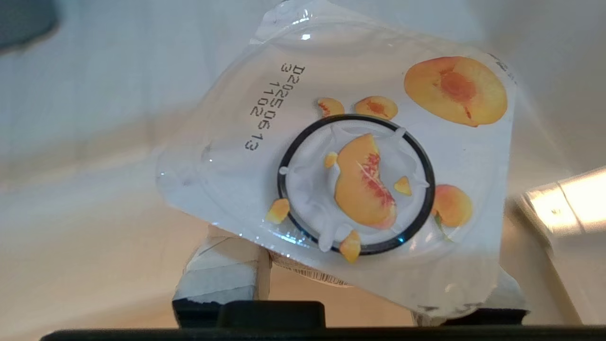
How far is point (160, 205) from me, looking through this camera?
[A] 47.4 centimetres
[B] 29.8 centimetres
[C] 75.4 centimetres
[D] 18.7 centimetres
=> [A] 47.4 centimetres
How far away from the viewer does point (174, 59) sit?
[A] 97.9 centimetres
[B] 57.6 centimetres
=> [B] 57.6 centimetres
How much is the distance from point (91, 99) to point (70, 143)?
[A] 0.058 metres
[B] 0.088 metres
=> [B] 0.088 metres
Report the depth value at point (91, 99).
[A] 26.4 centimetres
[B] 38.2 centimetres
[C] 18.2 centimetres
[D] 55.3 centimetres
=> [D] 55.3 centimetres
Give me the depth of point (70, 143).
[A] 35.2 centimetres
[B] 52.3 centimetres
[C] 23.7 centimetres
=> [B] 52.3 centimetres
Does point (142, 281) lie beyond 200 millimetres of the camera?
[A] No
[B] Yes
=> [B] Yes
